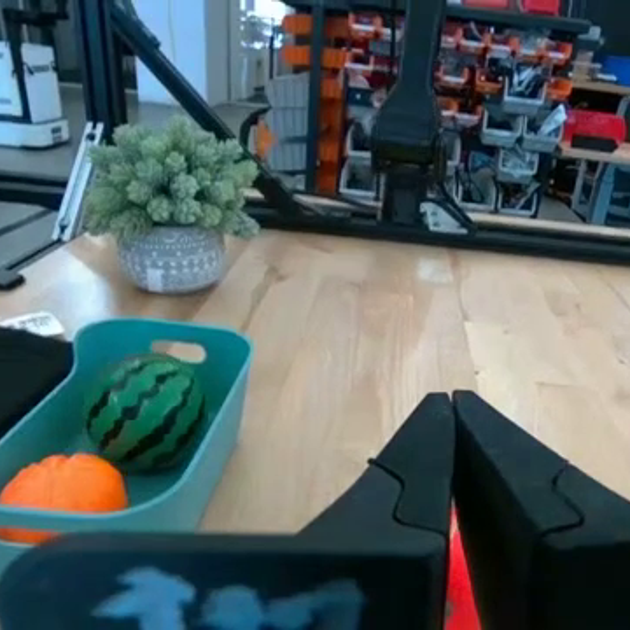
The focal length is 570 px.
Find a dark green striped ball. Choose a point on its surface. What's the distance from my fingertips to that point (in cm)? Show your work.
Where the fingertips would meet: pixel (447, 413), depth ~ 10.9 cm
Dark green striped ball: pixel (147, 419), depth ~ 28.2 cm
Ahead = object depth - fingertip depth = 28.2 - 10.9 = 17.3 cm
Right of the fingertips ~ -13.2 cm
Down from the fingertips ~ 3.2 cm
Total distance = sqrt(ahead**2 + right**2 + down**2) = sqrt(17.3**2 + (-13.2)**2 + 3.2**2) = 22.0 cm
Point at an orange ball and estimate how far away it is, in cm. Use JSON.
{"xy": [72, 482], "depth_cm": 24.2}
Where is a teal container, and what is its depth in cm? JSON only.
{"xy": [170, 496], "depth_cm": 22.3}
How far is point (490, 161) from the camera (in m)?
2.13
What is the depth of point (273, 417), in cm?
36.2
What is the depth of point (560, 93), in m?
1.98
